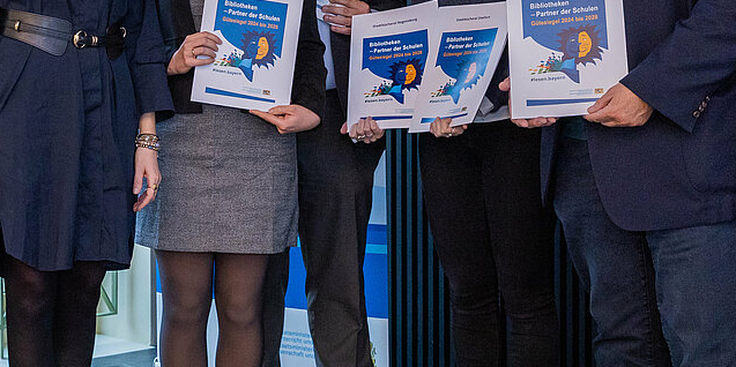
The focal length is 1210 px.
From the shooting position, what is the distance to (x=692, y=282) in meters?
2.62

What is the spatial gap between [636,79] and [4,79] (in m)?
1.35

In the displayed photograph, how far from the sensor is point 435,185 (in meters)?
3.23

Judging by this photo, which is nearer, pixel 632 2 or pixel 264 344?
pixel 632 2

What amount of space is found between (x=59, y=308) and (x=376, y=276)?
4.99ft

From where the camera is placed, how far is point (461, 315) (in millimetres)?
3302

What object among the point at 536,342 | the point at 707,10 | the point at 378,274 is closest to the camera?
the point at 707,10

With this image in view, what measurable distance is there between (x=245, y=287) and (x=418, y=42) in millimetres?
766

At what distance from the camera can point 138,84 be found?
111 inches

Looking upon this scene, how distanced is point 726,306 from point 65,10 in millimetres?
1548

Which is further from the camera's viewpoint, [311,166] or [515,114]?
[311,166]

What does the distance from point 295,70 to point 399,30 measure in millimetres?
292

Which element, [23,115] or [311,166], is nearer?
[23,115]

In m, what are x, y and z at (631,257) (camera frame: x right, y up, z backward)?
(0.57, -0.16, -2.76)

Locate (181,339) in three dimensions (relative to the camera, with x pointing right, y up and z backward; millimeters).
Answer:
(-454, -382, -2941)

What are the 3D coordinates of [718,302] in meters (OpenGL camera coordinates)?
(0.71, -0.24, -2.61)

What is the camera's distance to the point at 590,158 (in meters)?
2.72

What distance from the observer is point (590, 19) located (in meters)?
2.66

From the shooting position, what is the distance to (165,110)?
285 centimetres

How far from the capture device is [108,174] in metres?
2.73

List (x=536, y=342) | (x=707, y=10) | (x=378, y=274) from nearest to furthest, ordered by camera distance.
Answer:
1. (x=707, y=10)
2. (x=536, y=342)
3. (x=378, y=274)

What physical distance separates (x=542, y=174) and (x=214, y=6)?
2.89ft

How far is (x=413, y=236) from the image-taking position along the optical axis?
4869 mm
